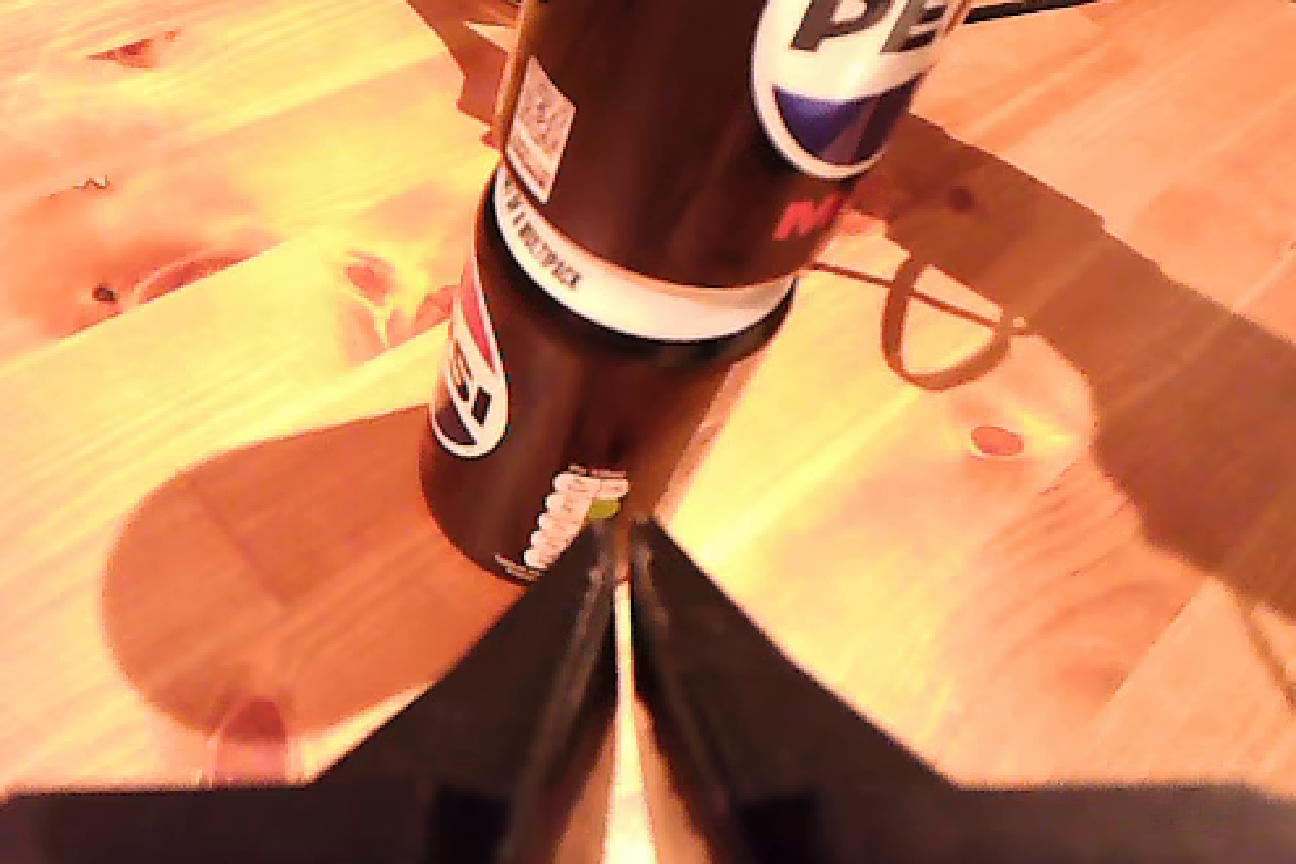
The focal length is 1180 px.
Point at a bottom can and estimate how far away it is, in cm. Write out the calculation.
Position in the image: (566, 414)
Edge pixels: (447, 351), (698, 448)
Apparent size = sqrt((698 - 447)**2 + (448 - 351)**2) = 269 px
True size ~ 5.7 cm
Depth = focal length * true size / apparent size = 1180 * 5.7 / 269 = 25.0 cm
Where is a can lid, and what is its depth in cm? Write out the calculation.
Position in the image: (624, 302)
Edge pixels: (498, 225), (755, 323)
Apparent size = sqrt((755 - 498)**2 + (323 - 225)**2) = 275 px
True size ~ 5.0 cm
Depth = focal length * true size / apparent size = 1180 * 5.0 / 275 = 21.5 cm
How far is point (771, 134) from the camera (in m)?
0.168
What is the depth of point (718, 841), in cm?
8.0
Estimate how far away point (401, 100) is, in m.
0.385
